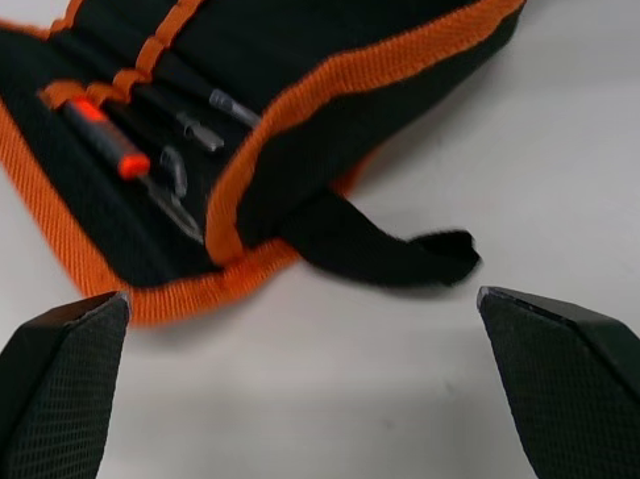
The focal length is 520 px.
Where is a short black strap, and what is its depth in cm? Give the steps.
Pixel: (399, 253)
Edges: (287, 221), (469, 273)
Span in pixels = sqrt((469 - 287)**2 + (273 - 221)**2) = 189 px
True span ~ 4.9 cm
Distance from the camera = focal length * true span / span in pixels = 520 * 4.9 / 189 = 13.5 cm
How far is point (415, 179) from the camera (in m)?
0.15
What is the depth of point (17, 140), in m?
0.15
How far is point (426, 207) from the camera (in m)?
0.14
